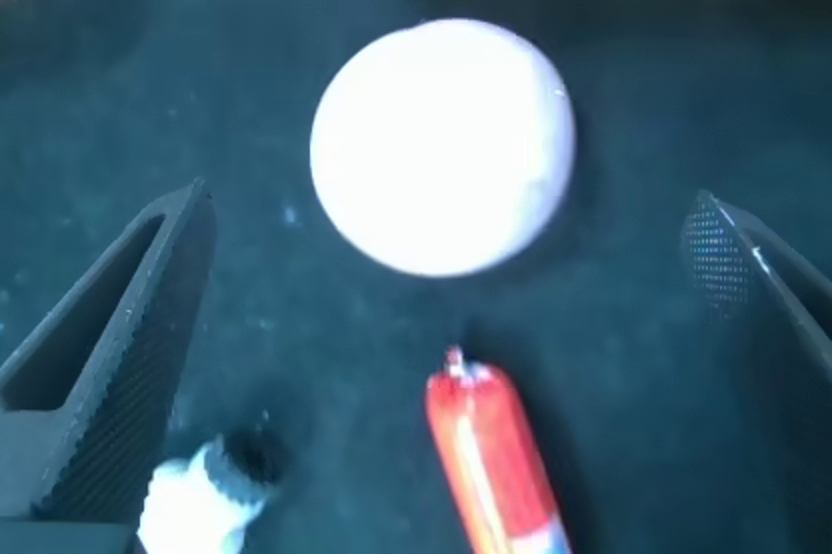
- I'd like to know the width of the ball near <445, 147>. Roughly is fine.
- 7 centimeters, roughly.
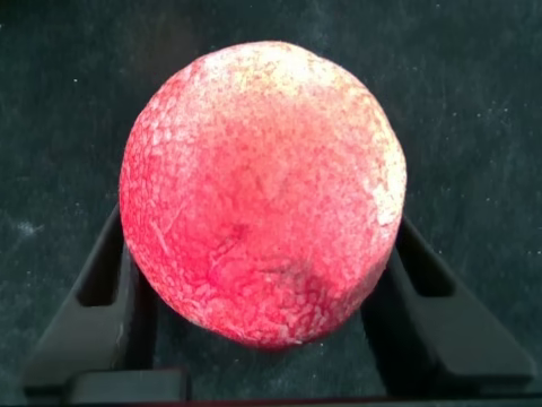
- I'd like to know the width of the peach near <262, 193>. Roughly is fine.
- 6 centimeters, roughly.
